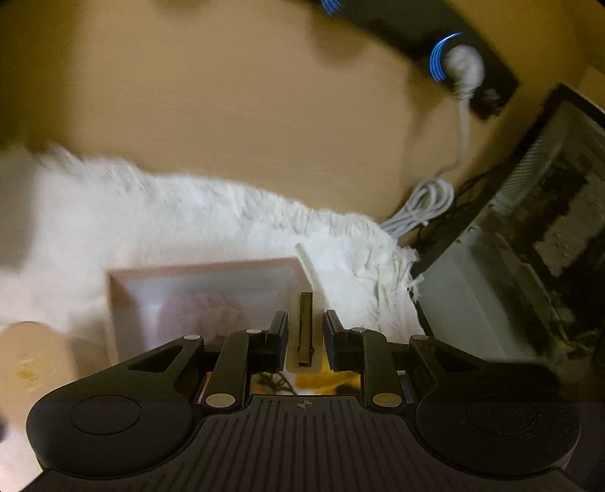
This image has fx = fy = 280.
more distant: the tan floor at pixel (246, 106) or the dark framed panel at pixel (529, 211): The dark framed panel
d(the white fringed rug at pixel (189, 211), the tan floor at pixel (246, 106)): 12.3cm
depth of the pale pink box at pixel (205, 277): 25.4cm
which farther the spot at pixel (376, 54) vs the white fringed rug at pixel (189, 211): The white fringed rug at pixel (189, 211)
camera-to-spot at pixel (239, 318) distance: 28.8cm
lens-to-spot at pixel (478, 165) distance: 37.6cm
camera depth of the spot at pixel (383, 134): 30.4cm
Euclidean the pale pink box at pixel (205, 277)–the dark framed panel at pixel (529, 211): 40.8cm
